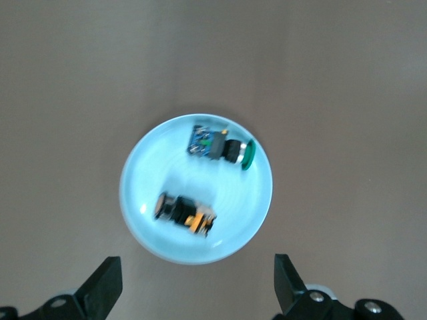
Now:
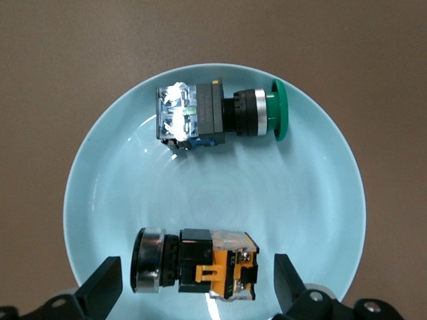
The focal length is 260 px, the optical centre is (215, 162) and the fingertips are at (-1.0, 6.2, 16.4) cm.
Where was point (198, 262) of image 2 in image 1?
[188, 215]
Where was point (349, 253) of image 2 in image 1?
[253, 227]
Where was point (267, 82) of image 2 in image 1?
[249, 137]
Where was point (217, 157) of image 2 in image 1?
[209, 164]
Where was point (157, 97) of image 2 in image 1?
[193, 129]
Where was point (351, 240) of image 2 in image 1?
[257, 221]
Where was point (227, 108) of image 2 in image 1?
[225, 146]
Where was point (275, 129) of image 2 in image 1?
[243, 163]
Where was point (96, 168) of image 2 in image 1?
[143, 151]
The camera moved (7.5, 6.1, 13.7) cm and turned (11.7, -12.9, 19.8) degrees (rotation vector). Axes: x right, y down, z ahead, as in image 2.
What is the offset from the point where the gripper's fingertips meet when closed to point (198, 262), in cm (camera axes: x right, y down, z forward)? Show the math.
Match in image 1: (188, 215)
Lens distortion: small
With the camera's turn undone = (188, 215) rotated by (-11.7, 12.9, -19.8) degrees = (277, 270)
Disparity in x = 277 − 198 = 79 px
Pixels from centre = 277 − 215 = 62 px
Depth = (focal length × move right − pixels from centre × move ahead) / disparity = (260 × 7.5 − 62 × 13.7) / 79 = (1950 − 849.4) / 79 = 1100.6 / 79 = 13.9 cm
Right of the camera = (x − centre x) × depth / focal length = (198 − 215) × 13.9 / 260 = -0.9 cm
Down from the camera = (y − centre y) × depth / focal length = (262 − 162) × 13.9 / 260 = 5.3 cm
From the fingertips = (right, down, depth) − fingertips = (-0.9, 5.3, 13.9) − (-1.0, 6.2, 16.4) = (0.1, -0.9, -2.5) cm
Between the fingers? maybe
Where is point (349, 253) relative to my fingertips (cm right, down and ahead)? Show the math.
Match in image 1: (253, 227)
Lens distortion: small, but there's too little parallax to triangulate reliably
Depth ≈ 15.6 cm
Right of the camera ≈ 8.2 cm
Down from the camera ≈ 5.5 cm
From the fingertips = (right, down, depth) − fingertips = (8.2, 5.5, 15.6) − (-1.0, 6.2, 16.4) = (9.2, -0.7, -0.8) cm
Between the fingers? no
